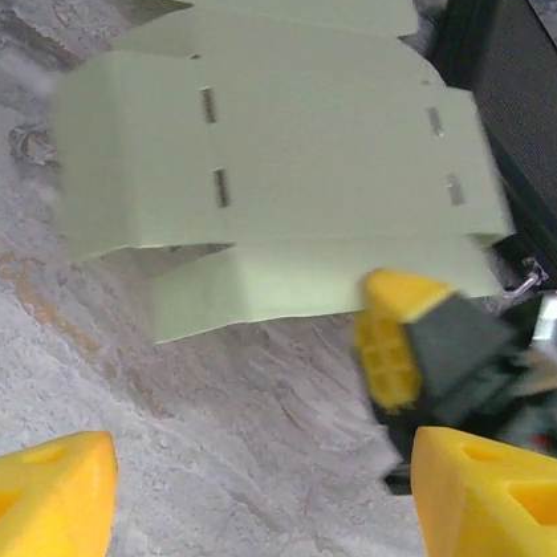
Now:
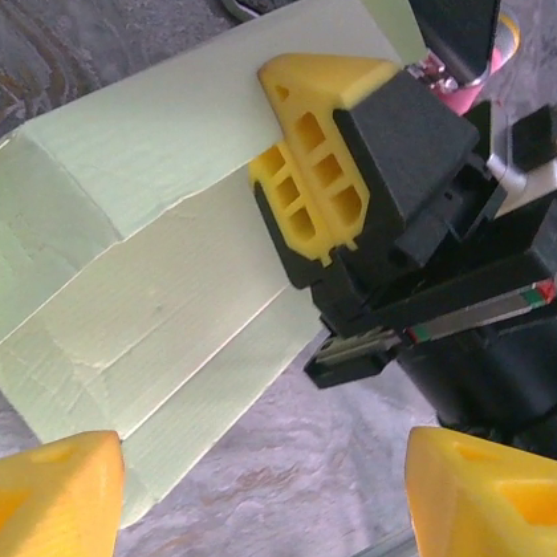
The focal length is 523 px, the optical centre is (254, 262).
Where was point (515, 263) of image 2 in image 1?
moved
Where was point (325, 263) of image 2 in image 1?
moved
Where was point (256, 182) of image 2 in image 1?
moved
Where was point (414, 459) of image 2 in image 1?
on the gripper
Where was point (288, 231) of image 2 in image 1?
moved
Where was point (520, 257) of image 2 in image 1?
moved
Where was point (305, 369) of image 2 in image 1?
moved
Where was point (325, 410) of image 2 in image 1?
hidden
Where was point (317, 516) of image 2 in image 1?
out of view
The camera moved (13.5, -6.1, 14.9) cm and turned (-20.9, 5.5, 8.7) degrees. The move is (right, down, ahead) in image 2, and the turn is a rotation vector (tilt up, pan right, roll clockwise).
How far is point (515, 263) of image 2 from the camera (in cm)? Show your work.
Match in image 1: it moved, so can't triangulate
Estimated depth: about 11.6 cm
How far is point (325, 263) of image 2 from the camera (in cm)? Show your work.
Match in image 1: it moved, so can't triangulate
Estimated depth: about 15.7 cm
